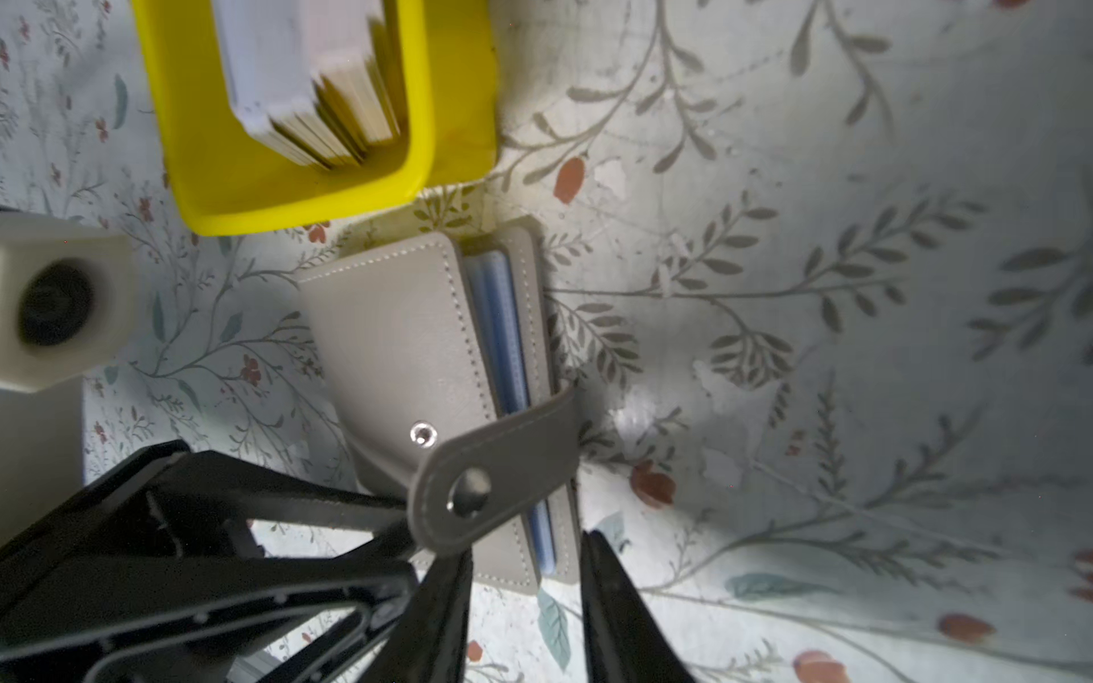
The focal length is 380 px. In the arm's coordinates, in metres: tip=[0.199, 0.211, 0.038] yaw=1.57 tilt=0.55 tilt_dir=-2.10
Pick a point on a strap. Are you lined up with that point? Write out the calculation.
Strap: at (491, 467)
Going straight down, the gripper lands at: (560, 498)
Offset right in the picture ≈ -0.001 m
Offset up in the picture ≈ 0.027 m
Picture right, in the arm's axes = (cos(yaw), sin(yaw)) = (cos(1.57), sin(1.57)) = (0.001, 1.000)
Picture up, in the arm's axes = (-sin(yaw), cos(yaw)) = (-1.000, 0.001)
Move = offset right × picture right + offset up × picture up = -0.001 × (0.001, 1.000) + 0.027 × (-1.000, 0.001) = (-0.027, -0.001) m
New position = tip + move = (0.199, 0.211) + (-0.027, -0.001) = (0.172, 0.210) m
Distance to move = √((-0.027)² + (-0.001)²) = 0.027 m
Lined up (within 0.02 m)? 0.027 ≥ 0.02, so no
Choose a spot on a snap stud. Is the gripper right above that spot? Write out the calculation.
Snap stud: at (423, 434)
Going straight down, the gripper lands at: (560, 498)
Offset right in the picture ≈ -0.040 m
Offset up in the picture ≈ 0.016 m
Picture right, in the arm's axes = (cos(yaw), sin(yaw)) = (cos(1.57), sin(1.57)) = (0.001, 1.000)
Picture up, in the arm's axes = (-sin(yaw), cos(yaw)) = (-1.000, 0.001)
Move = offset right × picture right + offset up × picture up = -0.040 × (0.001, 1.000) + 0.016 × (-1.000, 0.001) = (-0.016, -0.040) m
New position = tip + move = (0.199, 0.211) + (-0.016, -0.040) = (0.183, 0.171) m
Distance to move = √((-0.016)² + (-0.040)²) = 0.043 m
Lined up (within 0.02 m)? 0.043 ≥ 0.02, so no
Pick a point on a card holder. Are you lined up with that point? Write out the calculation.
Card holder: at (402, 343)
Going straight down, the gripper lands at: (560, 498)
Offset right in the picture ≈ -0.044 m
Offset up in the picture ≈ 0.043 m
Picture right, in the arm's axes = (cos(yaw), sin(yaw)) = (cos(1.57), sin(1.57)) = (0.001, 1.000)
Picture up, in the arm's axes = (-sin(yaw), cos(yaw)) = (-1.000, 0.001)
Move = offset right × picture right + offset up × picture up = -0.044 × (0.001, 1.000) + 0.043 × (-1.000, 0.001) = (-0.043, -0.044) m
New position = tip + move = (0.199, 0.211) + (-0.043, -0.044) = (0.156, 0.167) m
Distance to move = √((-0.043)² + (-0.044)²) = 0.062 m
Lined up (within 0.02 m)? 0.062 ≥ 0.02, so no
